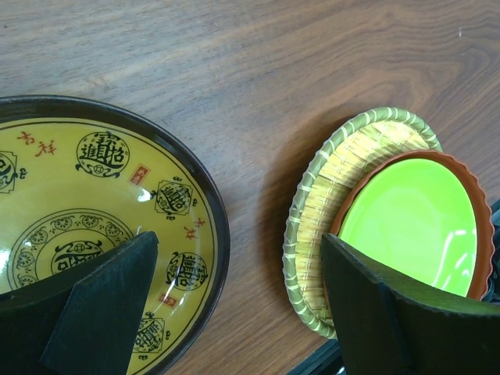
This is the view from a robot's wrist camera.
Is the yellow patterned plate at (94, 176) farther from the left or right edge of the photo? right
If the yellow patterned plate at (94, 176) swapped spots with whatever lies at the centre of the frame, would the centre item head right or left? left
